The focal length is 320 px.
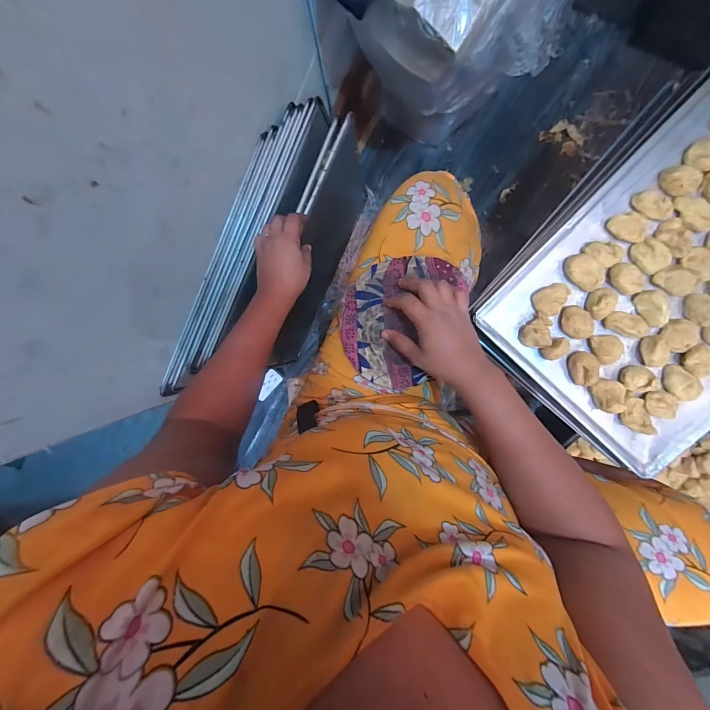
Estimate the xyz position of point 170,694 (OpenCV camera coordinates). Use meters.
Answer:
(-0.075, 0.139, 0.131)

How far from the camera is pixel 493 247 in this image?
2.572 feet

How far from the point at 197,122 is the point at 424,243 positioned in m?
0.298

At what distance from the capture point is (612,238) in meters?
0.431

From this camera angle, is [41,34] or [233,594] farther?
[41,34]

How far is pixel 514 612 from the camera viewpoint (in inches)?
8.14

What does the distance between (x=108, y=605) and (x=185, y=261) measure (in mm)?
415

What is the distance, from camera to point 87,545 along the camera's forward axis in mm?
157

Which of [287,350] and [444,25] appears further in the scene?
[287,350]

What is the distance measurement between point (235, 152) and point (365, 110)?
1.625 feet

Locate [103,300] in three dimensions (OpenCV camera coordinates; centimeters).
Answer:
(-28.5, -6.1, 35.7)

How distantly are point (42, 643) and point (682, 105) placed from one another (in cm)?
73.7

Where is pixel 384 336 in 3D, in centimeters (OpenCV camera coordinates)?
(3.8, -2.5, 41.9)

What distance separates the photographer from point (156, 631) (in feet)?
0.464

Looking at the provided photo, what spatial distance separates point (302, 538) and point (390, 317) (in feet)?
0.943

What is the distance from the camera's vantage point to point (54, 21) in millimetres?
203

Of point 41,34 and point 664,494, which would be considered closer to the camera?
point 41,34

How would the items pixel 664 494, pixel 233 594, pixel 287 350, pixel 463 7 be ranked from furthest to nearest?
pixel 287 350, pixel 664 494, pixel 463 7, pixel 233 594

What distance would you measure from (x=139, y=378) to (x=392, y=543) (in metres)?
0.443

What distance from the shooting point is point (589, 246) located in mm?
429

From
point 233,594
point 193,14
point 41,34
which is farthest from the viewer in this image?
point 193,14

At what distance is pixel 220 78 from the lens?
0.349 metres

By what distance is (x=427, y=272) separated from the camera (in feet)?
1.350
